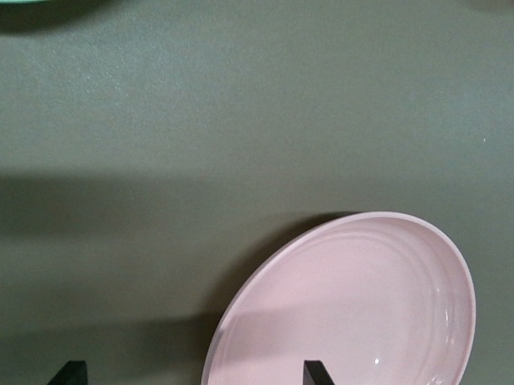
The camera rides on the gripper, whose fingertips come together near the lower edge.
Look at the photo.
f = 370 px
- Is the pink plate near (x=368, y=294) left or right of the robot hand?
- Right
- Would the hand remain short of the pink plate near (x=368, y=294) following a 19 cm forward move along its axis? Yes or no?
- No
